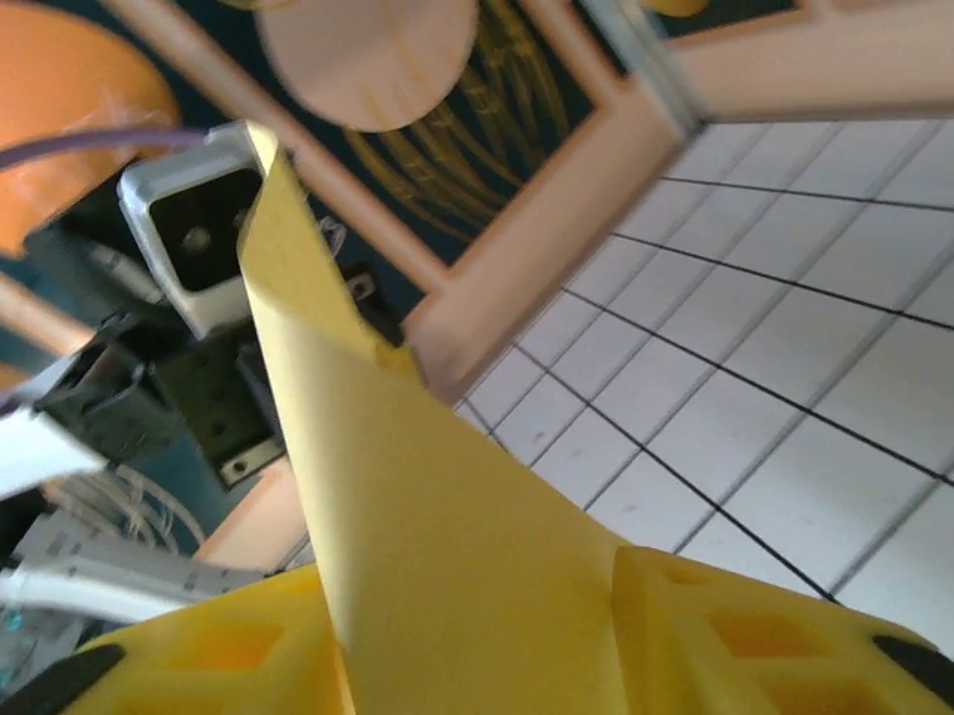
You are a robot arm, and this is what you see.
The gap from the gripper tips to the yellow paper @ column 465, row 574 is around 1.3 centimetres.
